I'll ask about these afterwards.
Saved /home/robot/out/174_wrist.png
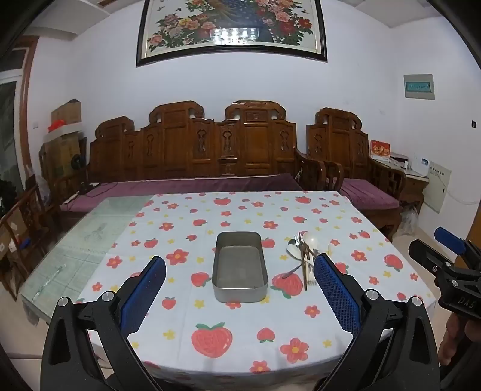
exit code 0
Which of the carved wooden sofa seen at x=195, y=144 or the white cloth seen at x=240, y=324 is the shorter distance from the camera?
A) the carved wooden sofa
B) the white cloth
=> B) the white cloth
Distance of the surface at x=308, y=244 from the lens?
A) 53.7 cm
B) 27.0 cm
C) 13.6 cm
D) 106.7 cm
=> A) 53.7 cm
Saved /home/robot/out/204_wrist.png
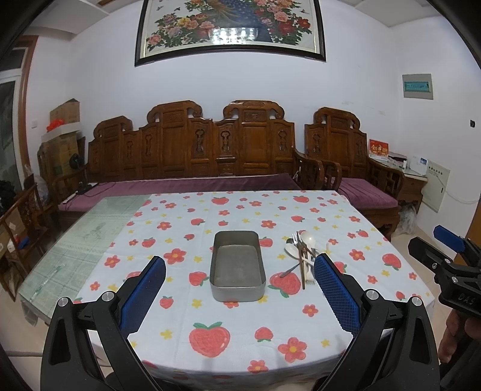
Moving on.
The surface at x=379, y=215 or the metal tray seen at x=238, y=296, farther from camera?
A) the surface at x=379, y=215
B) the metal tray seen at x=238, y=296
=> A) the surface at x=379, y=215
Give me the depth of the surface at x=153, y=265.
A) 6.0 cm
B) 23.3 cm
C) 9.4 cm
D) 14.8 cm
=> C) 9.4 cm
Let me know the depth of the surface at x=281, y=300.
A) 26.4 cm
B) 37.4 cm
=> B) 37.4 cm
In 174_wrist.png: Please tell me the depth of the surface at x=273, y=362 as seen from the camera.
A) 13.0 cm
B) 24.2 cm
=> B) 24.2 cm
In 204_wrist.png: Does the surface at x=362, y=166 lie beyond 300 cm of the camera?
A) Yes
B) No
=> B) No
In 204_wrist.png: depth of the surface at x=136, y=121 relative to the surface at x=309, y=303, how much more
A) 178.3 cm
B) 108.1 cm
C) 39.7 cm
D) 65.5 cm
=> B) 108.1 cm
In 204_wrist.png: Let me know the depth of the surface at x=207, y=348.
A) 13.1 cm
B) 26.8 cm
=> B) 26.8 cm
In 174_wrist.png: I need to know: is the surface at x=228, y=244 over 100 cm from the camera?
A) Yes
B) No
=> B) No
